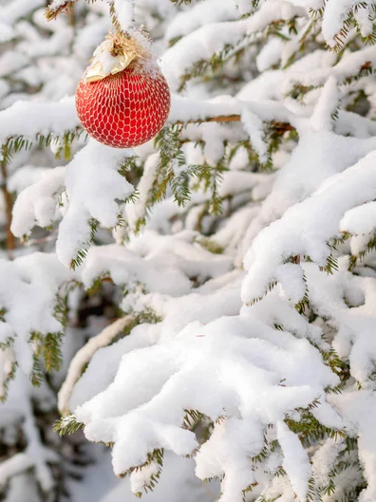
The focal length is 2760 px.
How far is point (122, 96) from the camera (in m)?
2.252
